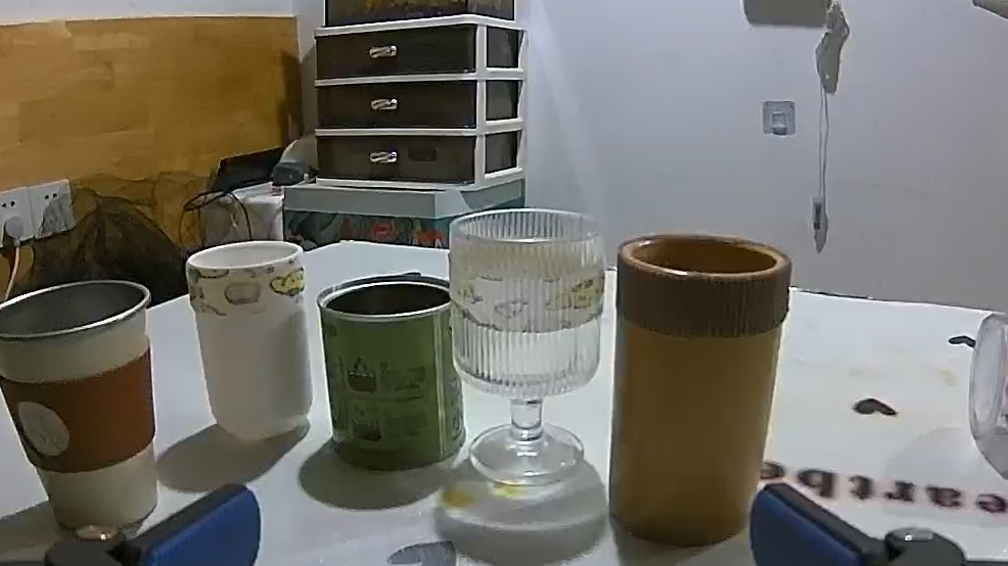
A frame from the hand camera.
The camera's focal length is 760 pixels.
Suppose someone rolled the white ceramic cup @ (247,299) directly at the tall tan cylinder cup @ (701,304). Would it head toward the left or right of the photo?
right

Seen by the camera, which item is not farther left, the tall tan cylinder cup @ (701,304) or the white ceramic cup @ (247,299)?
the tall tan cylinder cup

